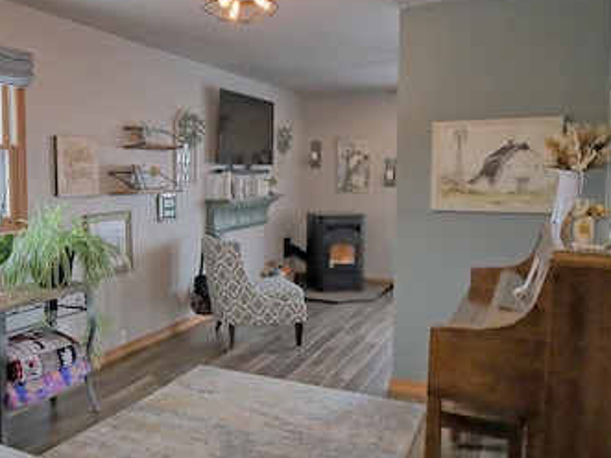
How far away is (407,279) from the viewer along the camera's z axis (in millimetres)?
3758

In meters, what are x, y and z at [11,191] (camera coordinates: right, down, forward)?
(-1.78, -0.23, 3.25)

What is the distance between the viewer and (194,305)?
4898 mm

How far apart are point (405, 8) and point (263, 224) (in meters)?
3.39

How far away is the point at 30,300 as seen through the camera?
9.32ft

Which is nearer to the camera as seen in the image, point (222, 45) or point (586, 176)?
point (586, 176)

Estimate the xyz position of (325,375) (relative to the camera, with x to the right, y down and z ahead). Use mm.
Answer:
(124, 1025, 4051)

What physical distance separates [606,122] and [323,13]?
1.74 m

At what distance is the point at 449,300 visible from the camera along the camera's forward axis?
12.1 ft

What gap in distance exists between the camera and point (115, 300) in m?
4.16

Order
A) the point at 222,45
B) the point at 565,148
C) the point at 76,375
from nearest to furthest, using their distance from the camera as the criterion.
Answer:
the point at 565,148 < the point at 76,375 < the point at 222,45

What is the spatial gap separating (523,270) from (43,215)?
8.54 feet

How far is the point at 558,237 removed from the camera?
92.9 inches

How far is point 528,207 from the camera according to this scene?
11.5 feet

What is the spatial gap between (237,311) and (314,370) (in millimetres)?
811

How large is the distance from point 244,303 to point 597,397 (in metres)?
3.00

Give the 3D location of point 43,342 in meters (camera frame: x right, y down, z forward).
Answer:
(-1.47, 0.64, 3.03)

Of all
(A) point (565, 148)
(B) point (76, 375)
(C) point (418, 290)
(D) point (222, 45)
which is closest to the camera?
(A) point (565, 148)

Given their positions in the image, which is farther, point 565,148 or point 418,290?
point 418,290

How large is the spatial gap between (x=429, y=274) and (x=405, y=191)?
21.4 inches

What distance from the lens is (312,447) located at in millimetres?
2939

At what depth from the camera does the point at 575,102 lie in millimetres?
3354

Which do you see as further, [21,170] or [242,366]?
[242,366]
